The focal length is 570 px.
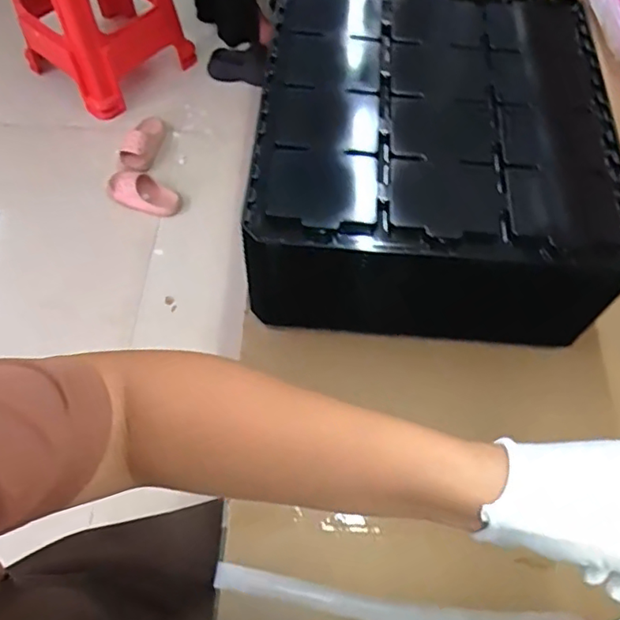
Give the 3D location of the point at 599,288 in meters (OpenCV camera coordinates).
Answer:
(0.258, -0.019, 0.506)

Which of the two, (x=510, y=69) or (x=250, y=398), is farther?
(x=510, y=69)

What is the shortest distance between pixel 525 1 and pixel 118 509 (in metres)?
0.727

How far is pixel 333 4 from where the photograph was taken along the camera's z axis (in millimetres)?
628

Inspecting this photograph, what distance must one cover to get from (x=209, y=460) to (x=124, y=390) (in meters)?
0.066

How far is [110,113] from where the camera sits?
5.462 feet

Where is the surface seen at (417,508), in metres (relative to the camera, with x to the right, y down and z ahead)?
(0.055, 0.101, 0.289)

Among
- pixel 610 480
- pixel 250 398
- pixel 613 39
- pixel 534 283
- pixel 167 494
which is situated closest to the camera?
pixel 610 480

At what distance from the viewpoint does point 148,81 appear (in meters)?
1.720

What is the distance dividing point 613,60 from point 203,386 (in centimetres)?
77.4

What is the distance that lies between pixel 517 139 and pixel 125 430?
426 millimetres

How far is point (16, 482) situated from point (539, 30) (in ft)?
2.111

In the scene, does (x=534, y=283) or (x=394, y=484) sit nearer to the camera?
(x=394, y=484)

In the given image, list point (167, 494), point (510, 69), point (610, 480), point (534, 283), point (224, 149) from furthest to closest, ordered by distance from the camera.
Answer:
point (224, 149) > point (167, 494) > point (510, 69) > point (534, 283) > point (610, 480)

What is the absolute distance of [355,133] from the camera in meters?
0.531

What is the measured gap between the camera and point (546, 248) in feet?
1.571

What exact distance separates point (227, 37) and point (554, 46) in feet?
4.356

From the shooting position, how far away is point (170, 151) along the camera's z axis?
1597mm

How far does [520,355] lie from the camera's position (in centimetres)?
61.0

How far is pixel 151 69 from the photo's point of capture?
1.713m

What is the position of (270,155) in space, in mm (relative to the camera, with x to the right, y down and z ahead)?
(-36, -140, 524)

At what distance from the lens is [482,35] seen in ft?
1.971

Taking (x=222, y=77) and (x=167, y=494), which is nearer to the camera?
(x=167, y=494)
